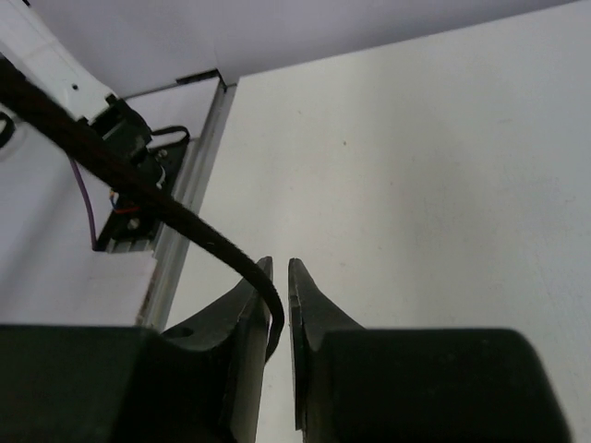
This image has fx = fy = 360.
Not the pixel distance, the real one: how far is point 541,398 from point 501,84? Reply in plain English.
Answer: Looks like 23.2 inches.
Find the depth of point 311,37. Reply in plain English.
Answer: 26.9 inches or so.
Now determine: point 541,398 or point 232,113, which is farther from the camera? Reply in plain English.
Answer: Looks like point 232,113.
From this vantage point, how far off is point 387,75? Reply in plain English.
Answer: 23.5 inches, roughly.
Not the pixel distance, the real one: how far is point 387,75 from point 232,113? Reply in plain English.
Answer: That's roughly 10.9 inches.
